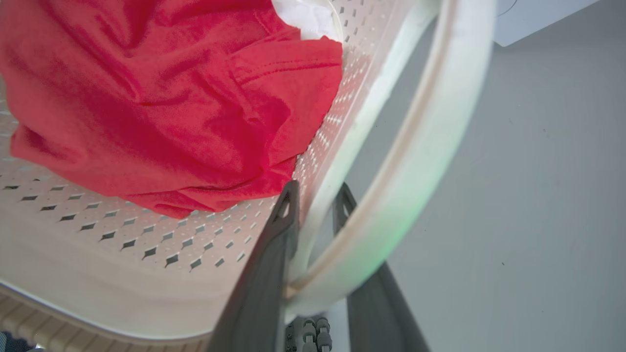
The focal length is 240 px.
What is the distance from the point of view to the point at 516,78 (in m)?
0.42

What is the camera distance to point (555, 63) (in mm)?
421

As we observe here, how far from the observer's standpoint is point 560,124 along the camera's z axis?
426mm

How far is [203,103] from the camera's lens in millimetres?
186

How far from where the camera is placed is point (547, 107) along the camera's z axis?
424mm
